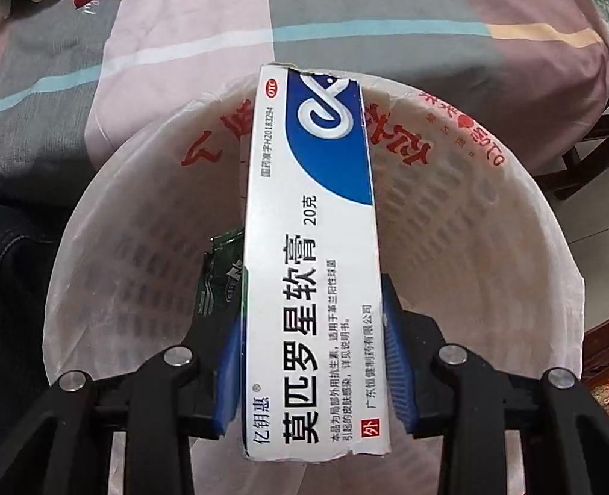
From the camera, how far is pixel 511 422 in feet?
0.23

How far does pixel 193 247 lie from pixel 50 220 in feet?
0.42

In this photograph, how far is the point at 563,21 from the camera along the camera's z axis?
0.20 m

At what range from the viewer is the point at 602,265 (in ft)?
1.97

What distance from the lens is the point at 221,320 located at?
0.10 meters

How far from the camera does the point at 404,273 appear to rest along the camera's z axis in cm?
31.3

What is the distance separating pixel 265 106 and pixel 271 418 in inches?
3.96

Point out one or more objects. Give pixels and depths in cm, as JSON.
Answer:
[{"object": "ointment box", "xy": [308, 259], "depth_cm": 11.1}, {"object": "bin liner", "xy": [119, 282], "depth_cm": 21.3}]

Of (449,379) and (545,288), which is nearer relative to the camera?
(449,379)

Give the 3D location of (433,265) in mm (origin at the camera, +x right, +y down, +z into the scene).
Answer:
(99, 16, 275)

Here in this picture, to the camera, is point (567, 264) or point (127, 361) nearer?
point (567, 264)

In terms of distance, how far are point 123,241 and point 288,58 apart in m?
0.15

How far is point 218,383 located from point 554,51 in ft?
0.97

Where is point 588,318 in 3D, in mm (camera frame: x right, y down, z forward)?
(561, 167, 575)

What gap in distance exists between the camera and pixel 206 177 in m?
0.23

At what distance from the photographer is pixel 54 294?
16.6 centimetres

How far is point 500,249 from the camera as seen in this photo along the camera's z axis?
20.0 cm

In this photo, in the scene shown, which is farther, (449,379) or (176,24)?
(176,24)
